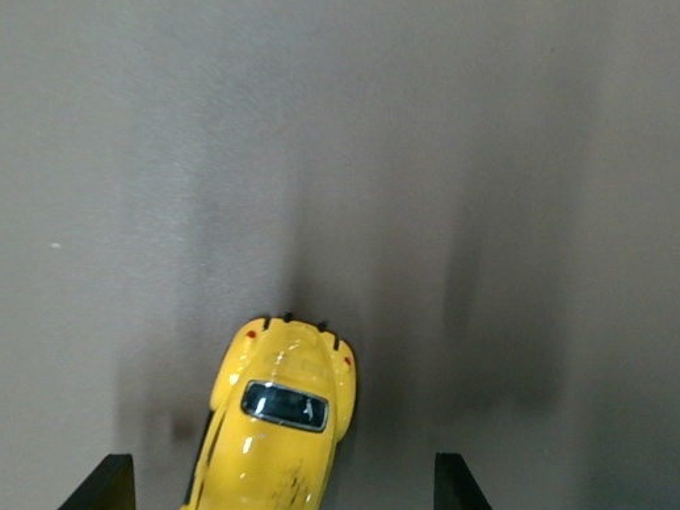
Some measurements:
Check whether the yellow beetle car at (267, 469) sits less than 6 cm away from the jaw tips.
yes
